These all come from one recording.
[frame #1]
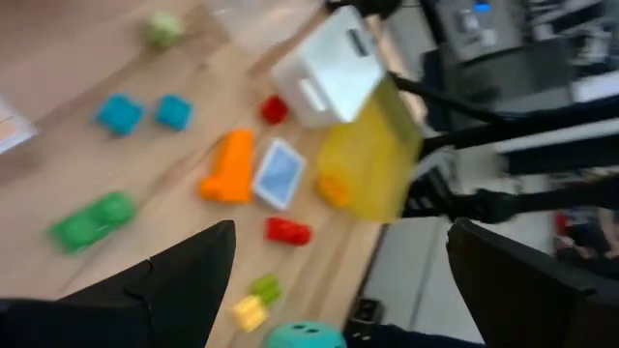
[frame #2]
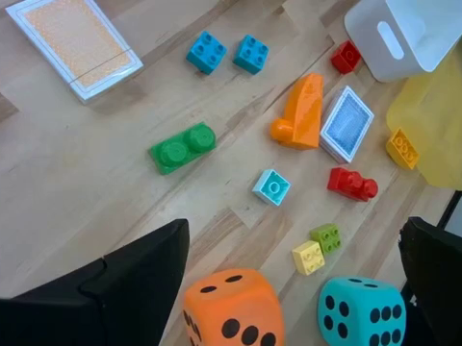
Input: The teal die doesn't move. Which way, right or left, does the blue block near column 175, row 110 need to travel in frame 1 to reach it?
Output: Right
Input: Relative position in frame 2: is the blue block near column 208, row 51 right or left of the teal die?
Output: Left
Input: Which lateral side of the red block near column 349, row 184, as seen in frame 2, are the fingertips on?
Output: Left
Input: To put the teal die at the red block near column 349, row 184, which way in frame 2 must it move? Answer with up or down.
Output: Up
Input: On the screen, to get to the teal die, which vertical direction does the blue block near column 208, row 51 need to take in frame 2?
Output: Down
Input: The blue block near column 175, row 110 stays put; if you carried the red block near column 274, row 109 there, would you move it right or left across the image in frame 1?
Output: Left
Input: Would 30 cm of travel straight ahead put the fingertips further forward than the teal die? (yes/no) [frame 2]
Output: Yes
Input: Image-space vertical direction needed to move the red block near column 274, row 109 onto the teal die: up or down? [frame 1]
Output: Down
